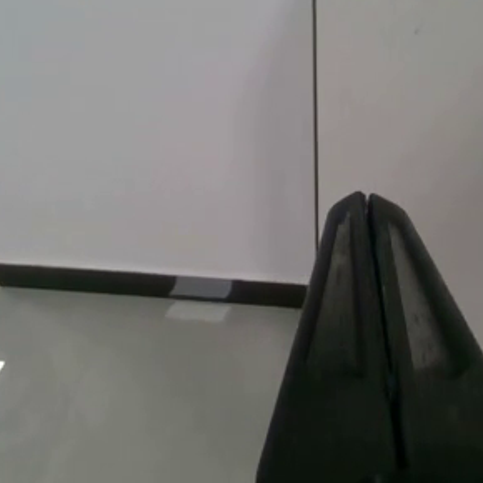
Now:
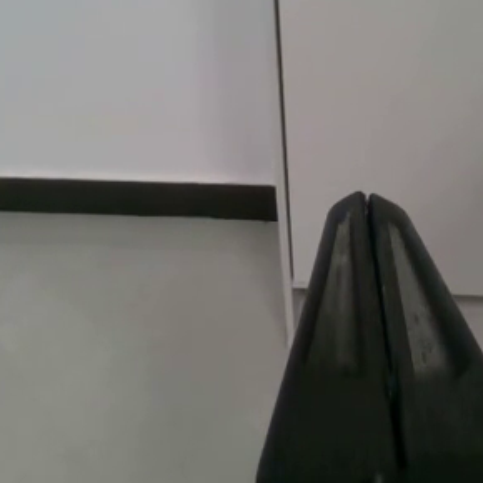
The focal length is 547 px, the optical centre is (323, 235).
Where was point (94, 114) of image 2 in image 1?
[162, 230]
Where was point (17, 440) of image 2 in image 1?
out of view
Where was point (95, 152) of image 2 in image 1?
[161, 254]
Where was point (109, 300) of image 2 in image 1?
[172, 377]
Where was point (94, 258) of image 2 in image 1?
[159, 339]
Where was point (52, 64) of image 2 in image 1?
[132, 197]
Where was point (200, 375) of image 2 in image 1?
[245, 446]
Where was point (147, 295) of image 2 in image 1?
[202, 374]
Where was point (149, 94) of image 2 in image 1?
[207, 219]
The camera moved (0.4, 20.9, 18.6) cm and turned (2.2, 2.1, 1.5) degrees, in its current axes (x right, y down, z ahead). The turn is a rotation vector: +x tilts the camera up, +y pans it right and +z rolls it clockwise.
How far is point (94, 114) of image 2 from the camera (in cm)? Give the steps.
In image 1: (162, 230)
Lens distortion: small
Corrected for the turn = (162, 230) rotated by (-2.2, -2.1, -1.5) degrees = (140, 256)
Shift in y = 256 − 114 = 142 px
Pixels from centre = 256 − 235 = 21 px
Depth = (focal length × move down − pixels from centre × move ahead) ÷ shift = (547 × 20.9 − 21 × 18.6) ÷ 142 = (11432.3 − 390.6) ÷ 142 = 11041.7 ÷ 142 = 77.8 cm
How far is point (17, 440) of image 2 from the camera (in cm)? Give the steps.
In image 1: out of view, so can't triangulate
Estimated depth ≈ 65.0 cm
